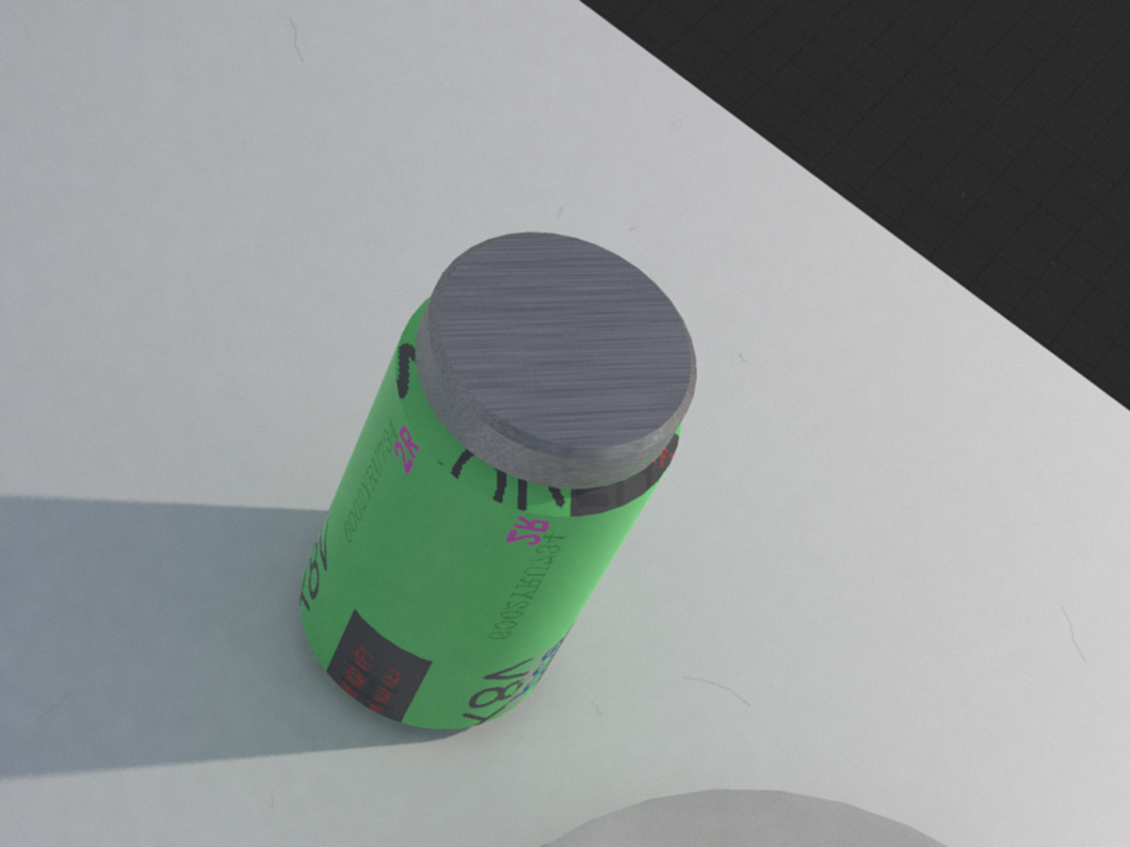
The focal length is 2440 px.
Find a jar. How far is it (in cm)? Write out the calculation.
Position in the image: (495, 477)
Edge pixels: (362, 427), (626, 537)
Size in the image = sqrt((626 - 362)**2 + (537 - 427)**2) = 286 px
Real size ~ 6.5 cm
Depth = focal length * real size / size in the image = 2440 * 6.5 / 286 = 55.5 cm
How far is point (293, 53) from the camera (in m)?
0.723
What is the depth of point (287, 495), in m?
0.634
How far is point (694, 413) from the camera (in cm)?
69.1
